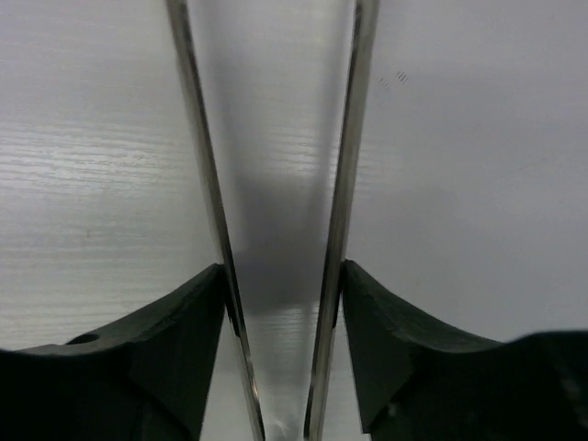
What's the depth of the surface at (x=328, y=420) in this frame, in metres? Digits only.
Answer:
0.180
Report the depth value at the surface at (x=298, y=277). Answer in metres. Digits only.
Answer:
0.163
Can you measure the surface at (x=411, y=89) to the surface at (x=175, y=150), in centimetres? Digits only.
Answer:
10.2
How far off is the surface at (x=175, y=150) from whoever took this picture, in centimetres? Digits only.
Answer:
14.6
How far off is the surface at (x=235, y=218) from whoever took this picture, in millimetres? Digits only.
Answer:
154
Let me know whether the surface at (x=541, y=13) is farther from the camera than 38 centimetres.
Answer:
no
